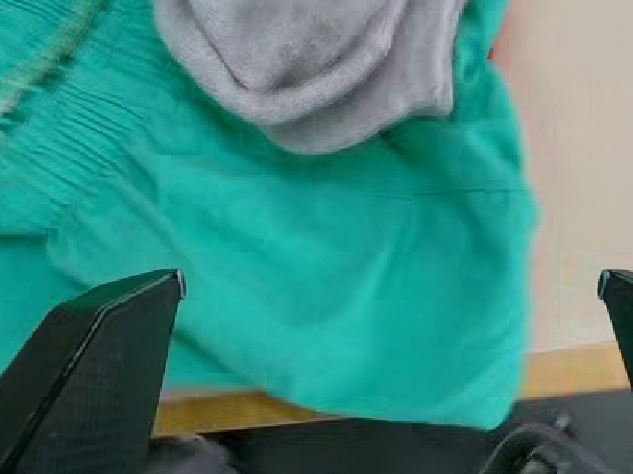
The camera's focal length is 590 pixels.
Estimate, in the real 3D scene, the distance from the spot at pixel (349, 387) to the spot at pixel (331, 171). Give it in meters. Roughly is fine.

Around 0.07m.

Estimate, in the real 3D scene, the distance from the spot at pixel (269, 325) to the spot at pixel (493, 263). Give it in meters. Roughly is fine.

Around 0.07m.

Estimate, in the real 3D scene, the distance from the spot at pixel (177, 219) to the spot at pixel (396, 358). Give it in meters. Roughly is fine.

Around 0.08m.

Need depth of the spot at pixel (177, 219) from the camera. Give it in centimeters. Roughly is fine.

I'd estimate 18cm.

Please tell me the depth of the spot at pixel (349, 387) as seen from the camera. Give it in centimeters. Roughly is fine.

The camera is 17cm from the spot at pixel (349, 387).

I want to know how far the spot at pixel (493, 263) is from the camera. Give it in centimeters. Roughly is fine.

Its depth is about 17cm.

